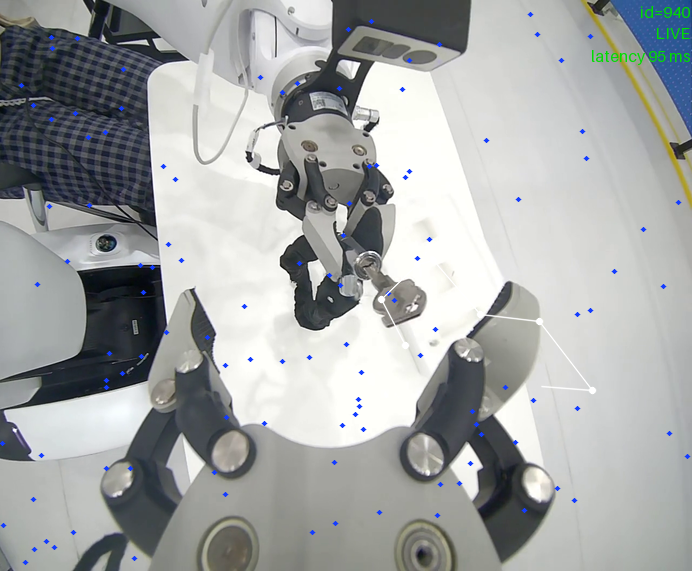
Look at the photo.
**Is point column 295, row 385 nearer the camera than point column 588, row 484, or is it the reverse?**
Point column 295, row 385 is closest.

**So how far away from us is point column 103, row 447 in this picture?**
Maybe 0.580 m.

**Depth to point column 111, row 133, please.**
0.494 m or so.

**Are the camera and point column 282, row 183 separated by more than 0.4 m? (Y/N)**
N

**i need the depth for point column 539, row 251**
The depth is 1.282 m.

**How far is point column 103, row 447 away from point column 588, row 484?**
Just about 1.922 m.

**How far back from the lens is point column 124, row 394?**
0.584 m from the camera.

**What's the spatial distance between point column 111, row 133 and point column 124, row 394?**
Straight line: 0.582 m.

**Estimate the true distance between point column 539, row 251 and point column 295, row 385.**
1.438 m or so.

